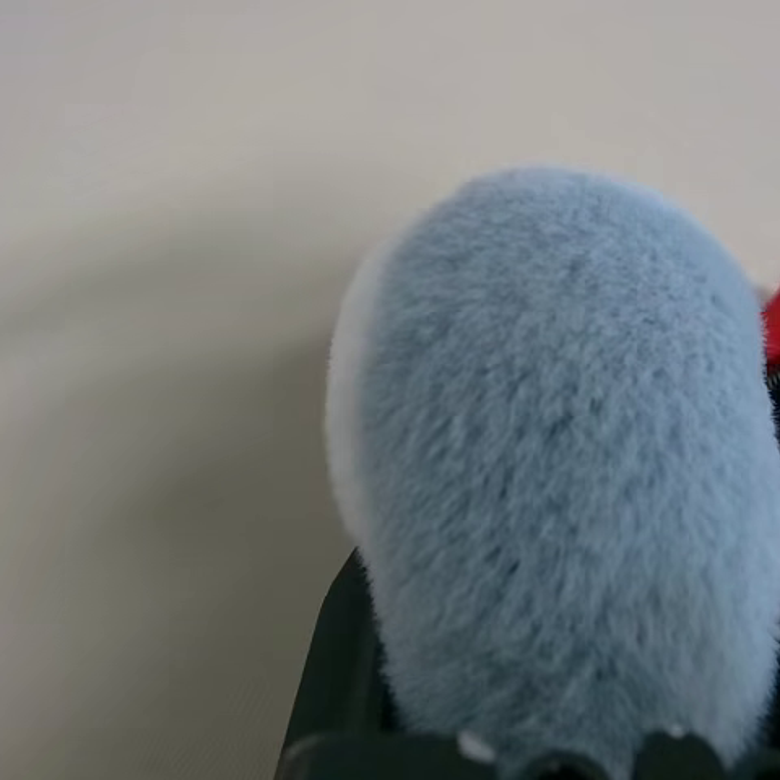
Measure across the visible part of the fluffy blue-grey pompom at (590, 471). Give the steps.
Actual size ~ 4.5 cm
Opposite edges: (342, 509), (776, 443)
Size in pixels = sqrt((776 - 342)**2 + (509 - 443)**2) = 439 px
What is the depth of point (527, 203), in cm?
6.8
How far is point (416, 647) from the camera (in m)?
0.060
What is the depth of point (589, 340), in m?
0.061
